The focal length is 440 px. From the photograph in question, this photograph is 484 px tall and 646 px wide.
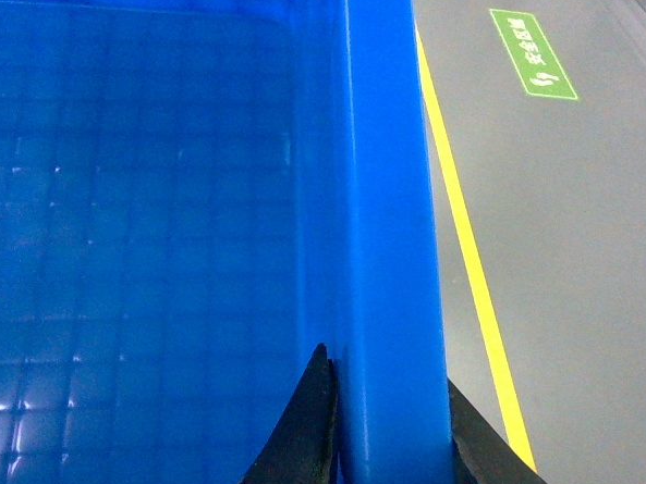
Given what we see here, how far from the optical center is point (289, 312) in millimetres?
231

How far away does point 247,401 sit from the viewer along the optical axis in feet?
0.70

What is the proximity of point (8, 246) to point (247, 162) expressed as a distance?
13.0 centimetres

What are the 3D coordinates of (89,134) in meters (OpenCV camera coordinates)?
(-0.130, -0.060, 0.246)

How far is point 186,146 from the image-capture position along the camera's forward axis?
0.25 metres

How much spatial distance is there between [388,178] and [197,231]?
0.18 metres

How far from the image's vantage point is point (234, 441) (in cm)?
21.0

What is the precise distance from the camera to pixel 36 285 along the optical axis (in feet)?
0.73

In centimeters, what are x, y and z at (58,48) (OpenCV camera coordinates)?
(-15.4, -11.3, 26.0)

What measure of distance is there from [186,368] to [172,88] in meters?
0.16

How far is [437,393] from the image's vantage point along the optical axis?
0.07 metres

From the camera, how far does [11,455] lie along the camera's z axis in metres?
0.20

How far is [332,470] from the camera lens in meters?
0.07

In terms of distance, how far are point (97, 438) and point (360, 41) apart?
0.690ft

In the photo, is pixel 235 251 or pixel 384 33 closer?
pixel 384 33

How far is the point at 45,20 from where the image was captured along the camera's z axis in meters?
0.26

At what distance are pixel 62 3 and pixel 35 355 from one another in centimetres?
20.3

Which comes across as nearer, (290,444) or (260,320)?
(290,444)

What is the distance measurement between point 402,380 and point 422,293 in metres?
0.01

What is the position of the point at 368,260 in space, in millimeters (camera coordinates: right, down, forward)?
(8, 3, 73)

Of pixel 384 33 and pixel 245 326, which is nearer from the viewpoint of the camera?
pixel 384 33
